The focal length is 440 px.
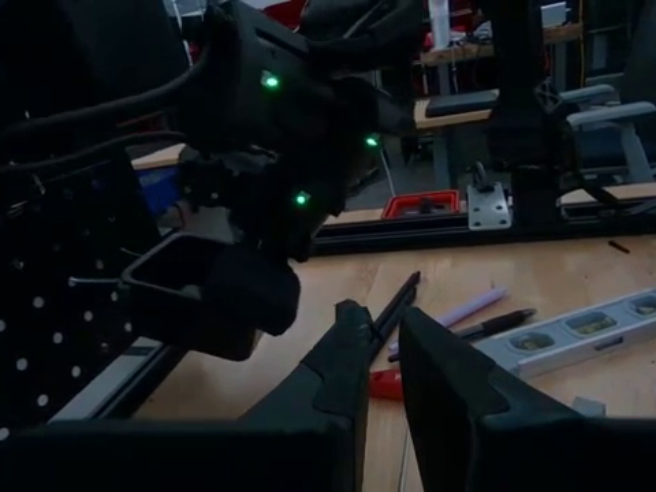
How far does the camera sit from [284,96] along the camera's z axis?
0.779 ft

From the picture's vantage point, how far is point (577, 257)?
47.9 cm

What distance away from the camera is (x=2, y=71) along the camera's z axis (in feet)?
1.062

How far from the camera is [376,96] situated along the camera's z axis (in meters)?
0.282

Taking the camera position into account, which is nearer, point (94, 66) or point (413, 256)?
point (94, 66)

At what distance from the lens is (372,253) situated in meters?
0.596

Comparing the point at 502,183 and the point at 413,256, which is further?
the point at 502,183

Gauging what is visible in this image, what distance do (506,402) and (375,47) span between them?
0.794 feet

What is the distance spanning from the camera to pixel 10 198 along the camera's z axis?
32.1 cm

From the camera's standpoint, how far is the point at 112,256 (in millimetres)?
406

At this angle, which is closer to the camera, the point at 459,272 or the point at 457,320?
the point at 457,320

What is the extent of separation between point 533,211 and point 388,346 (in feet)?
0.873

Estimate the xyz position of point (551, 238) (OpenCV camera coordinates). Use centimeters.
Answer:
(27.0, -0.9, 52.7)

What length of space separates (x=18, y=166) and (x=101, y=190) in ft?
0.264

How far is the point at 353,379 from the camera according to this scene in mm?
68

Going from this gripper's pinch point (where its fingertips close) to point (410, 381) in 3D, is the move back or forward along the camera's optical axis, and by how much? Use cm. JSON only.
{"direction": "back", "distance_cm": 2.0}

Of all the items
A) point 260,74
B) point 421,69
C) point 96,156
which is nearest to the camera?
point 260,74

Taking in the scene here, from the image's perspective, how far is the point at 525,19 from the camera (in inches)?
17.18

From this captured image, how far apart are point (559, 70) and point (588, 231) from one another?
2.208 meters

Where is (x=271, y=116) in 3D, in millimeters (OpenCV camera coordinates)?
(-30, -68, 236)

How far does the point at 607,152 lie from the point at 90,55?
1.671 meters

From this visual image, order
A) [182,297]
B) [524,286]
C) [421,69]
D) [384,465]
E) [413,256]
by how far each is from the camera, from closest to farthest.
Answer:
[384,465]
[182,297]
[524,286]
[413,256]
[421,69]

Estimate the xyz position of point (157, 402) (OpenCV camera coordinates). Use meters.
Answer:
(-0.150, 0.138, 0.391)

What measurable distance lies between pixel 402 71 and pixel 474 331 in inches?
8.77

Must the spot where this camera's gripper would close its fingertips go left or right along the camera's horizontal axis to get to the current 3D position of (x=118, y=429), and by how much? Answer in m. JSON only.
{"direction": "left", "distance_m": 0.029}

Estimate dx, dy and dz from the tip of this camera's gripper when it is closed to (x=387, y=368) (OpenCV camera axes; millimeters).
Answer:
(37, 83, 261)

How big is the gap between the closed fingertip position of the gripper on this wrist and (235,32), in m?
0.188
